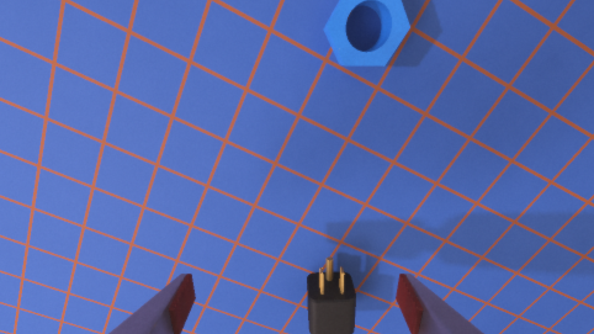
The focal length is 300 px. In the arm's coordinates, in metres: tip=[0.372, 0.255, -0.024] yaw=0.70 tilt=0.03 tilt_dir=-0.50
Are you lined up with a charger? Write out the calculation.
Charger: pixel (330, 302)
Where the gripper would land: (294, 220)
Gap right in the picture ≈ 0.022 m
Gap up in the picture ≈ -0.042 m
Picture right, in the arm's axes = (cos(yaw), sin(yaw)) = (cos(0.70), sin(0.70)) = (0.765, 0.644)
Picture up, in the arm's axes = (-sin(yaw), cos(yaw)) = (-0.644, 0.765)
Move = gap right × picture right + gap up × picture up = 0.022 × (0.765, 0.644) + (-0.042) × (-0.644, 0.765) = (0.044, -0.018) m
Target = tip + move = (0.372, 0.255) + (0.044, -0.018) = (0.416, 0.237) m
Length of the move = √(0.044² + (-0.018)²) = 0.048 m
Lined up (within 0.02 m)? 0.048 ≥ 0.02, so no
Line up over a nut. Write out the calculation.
Nut: pixel (388, 19)
Where the gripper would land: (294, 220)
Gap right in the picture ≈ 0.043 m
Gap up in the picture ≈ 0.112 m
Picture right, in the arm's axes = (cos(yaw), sin(yaw)) = (cos(0.70), sin(0.70)) = (0.765, 0.644)
Picture up, in the arm's axes = (-sin(yaw), cos(yaw)) = (-0.644, 0.765)
Move = gap right × picture right + gap up × picture up = 0.043 × (0.765, 0.644) + 0.112 × (-0.644, 0.765) = (-0.039, 0.113) m
Target = tip + move = (0.372, 0.255) + (-0.039, 0.113) = (0.333, 0.368) m
Length of the move = √((-0.039)² + 0.113²) = 0.120 m
Already lined up (within 0.02 m)? 0.120 ≥ 0.02, so no
